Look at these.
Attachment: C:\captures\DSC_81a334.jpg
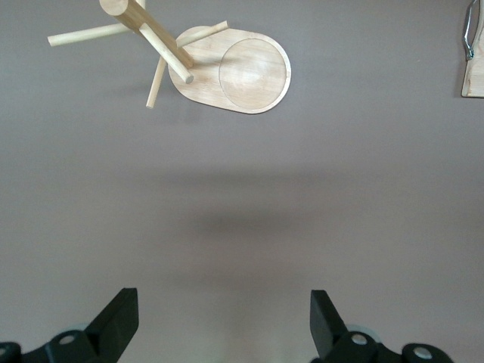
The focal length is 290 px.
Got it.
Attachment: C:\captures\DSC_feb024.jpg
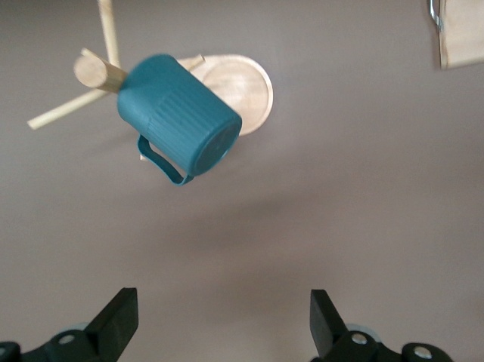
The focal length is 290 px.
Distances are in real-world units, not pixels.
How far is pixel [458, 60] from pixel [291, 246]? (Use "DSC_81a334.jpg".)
It's about 45.1 centimeters.
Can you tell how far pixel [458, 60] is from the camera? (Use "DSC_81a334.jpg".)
Approximately 51.2 centimeters.
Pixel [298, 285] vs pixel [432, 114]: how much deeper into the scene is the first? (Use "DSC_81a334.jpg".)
Estimated 8.5 centimeters.
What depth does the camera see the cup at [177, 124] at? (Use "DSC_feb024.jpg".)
I'd say 25.1 centimeters.
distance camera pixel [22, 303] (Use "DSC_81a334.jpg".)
I'd estimate 63.8 centimeters.
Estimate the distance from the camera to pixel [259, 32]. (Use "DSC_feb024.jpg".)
Somewhere near 49.6 centimeters.
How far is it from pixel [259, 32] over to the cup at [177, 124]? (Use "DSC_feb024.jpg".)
Close to 33.0 centimeters.
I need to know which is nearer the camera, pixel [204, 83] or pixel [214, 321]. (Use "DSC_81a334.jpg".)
That's pixel [204, 83].
